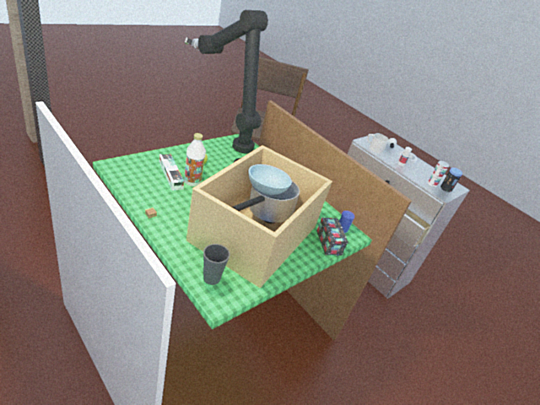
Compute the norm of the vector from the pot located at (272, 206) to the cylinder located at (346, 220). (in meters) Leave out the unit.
0.3
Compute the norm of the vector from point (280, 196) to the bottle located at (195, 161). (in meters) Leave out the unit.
0.3
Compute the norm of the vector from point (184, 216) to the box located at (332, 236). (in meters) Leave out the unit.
0.5
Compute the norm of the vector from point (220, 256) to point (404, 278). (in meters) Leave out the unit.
1.5
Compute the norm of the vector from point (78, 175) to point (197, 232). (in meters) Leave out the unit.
0.4
